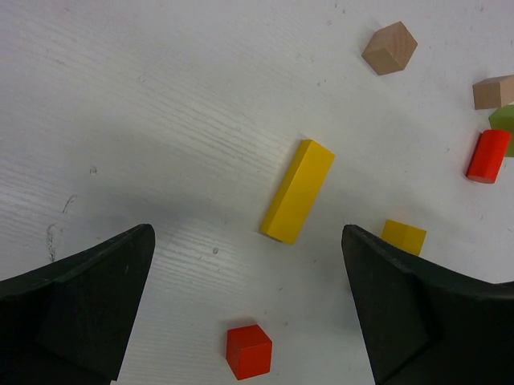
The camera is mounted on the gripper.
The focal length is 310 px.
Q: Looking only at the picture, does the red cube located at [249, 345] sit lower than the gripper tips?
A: Yes
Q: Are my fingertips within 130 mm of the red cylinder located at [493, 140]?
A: No
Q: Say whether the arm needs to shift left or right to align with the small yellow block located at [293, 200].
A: right
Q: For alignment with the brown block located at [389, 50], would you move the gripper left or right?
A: right
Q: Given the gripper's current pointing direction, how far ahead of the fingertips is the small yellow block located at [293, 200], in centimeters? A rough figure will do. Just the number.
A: 7
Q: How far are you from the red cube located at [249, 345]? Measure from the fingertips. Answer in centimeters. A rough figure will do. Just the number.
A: 10
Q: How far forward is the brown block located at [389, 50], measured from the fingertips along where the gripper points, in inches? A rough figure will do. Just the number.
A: 6
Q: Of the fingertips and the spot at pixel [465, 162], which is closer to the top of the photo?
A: The spot at pixel [465, 162]
